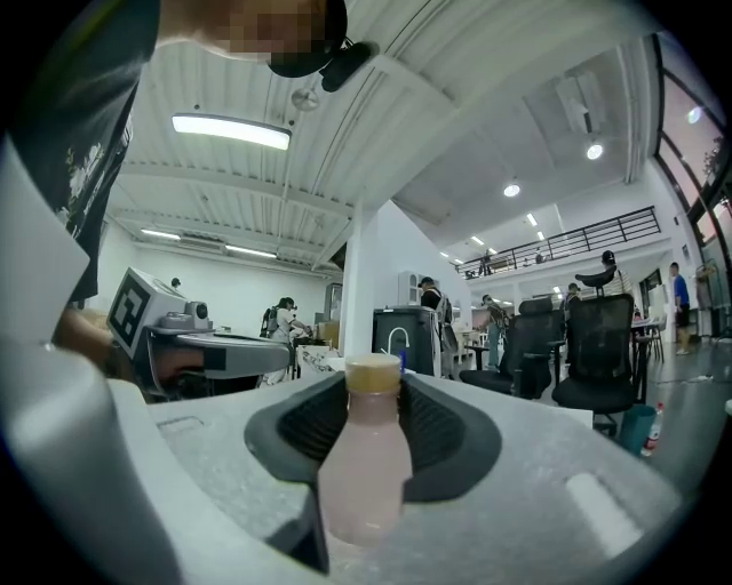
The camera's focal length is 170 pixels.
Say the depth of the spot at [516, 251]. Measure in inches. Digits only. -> 200.3
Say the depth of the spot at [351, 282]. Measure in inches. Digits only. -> 79.8
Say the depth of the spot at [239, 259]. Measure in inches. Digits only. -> 160.5
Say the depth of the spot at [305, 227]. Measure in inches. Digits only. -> 125.2
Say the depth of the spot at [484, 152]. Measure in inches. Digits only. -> 142.3
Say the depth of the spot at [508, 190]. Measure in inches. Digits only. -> 156.6
